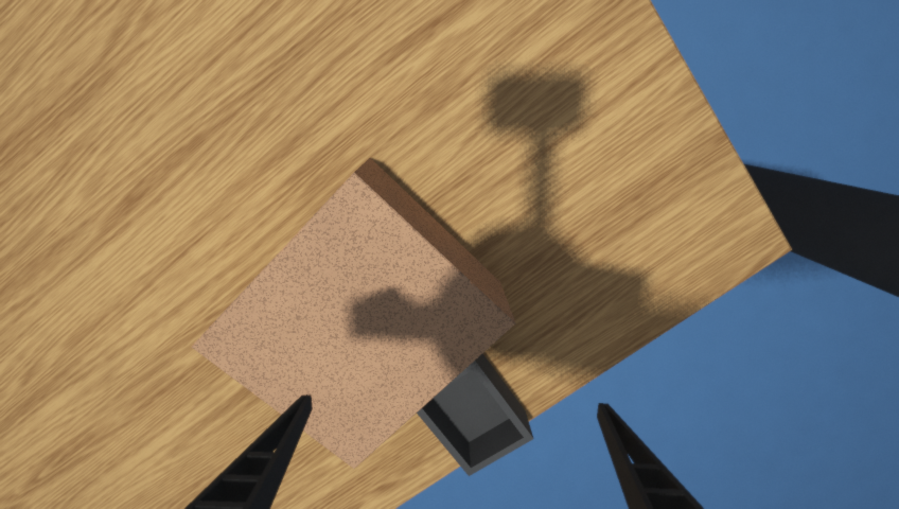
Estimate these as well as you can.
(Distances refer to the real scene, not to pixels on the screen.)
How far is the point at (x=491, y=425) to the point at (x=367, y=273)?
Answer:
19.0 cm
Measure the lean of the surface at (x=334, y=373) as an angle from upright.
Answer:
90°
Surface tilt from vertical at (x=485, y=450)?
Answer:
0°
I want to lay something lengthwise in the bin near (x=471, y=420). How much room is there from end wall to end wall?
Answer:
7.0 cm
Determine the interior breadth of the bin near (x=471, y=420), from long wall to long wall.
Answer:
4.8 cm
